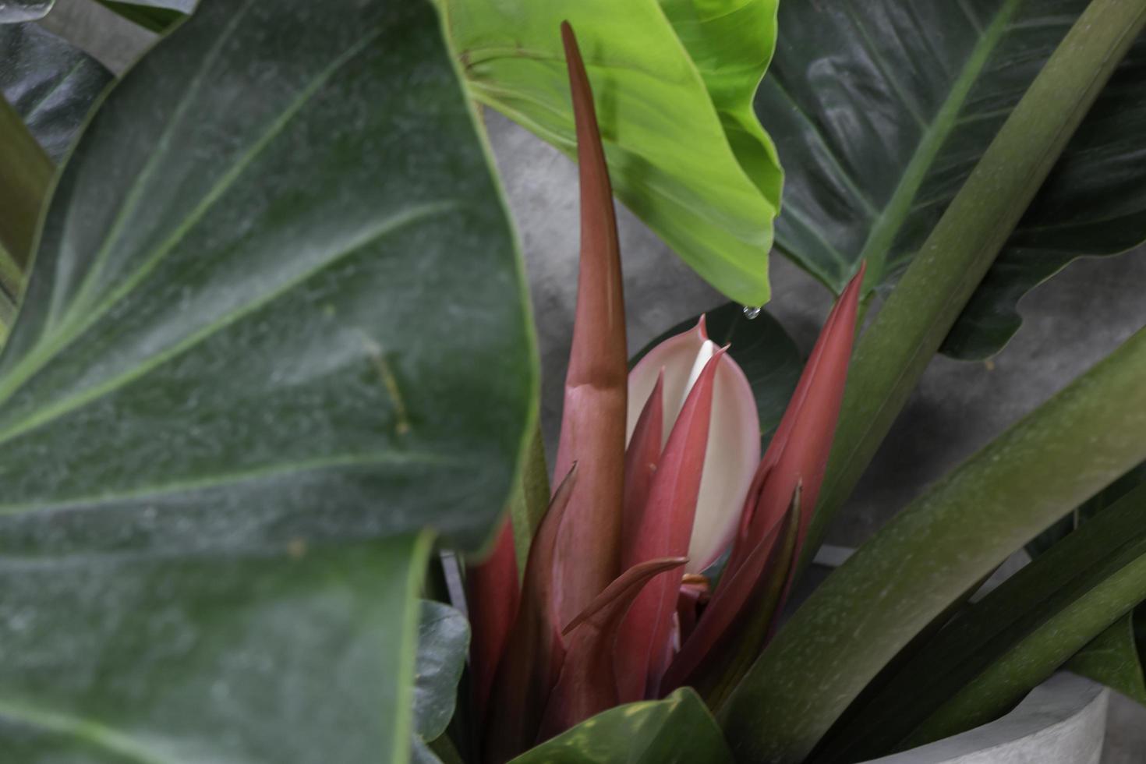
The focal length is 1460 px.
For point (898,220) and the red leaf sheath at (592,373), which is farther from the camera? point (898,220)
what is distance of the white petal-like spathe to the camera 59.0 centimetres
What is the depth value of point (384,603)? 29.7 centimetres
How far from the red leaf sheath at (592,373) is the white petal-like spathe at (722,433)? 9.1 centimetres
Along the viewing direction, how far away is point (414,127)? 32.7 centimetres
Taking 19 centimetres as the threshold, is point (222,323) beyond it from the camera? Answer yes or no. yes
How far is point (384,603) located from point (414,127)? 10.7 centimetres
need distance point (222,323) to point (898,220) 46.2 centimetres
